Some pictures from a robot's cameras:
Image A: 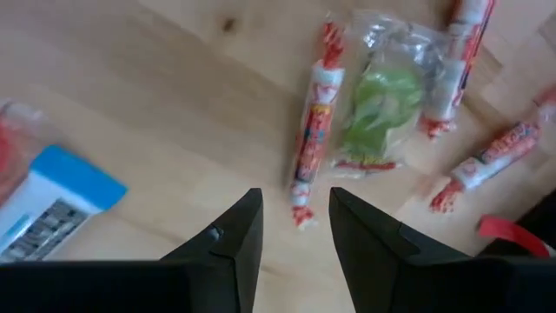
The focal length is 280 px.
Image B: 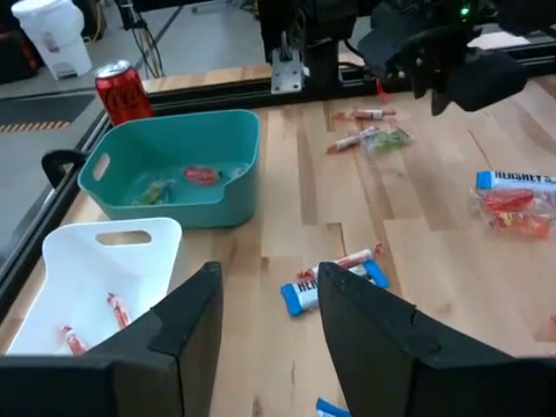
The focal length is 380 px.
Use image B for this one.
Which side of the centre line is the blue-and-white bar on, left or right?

right

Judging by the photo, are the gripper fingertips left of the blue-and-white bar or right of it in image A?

right

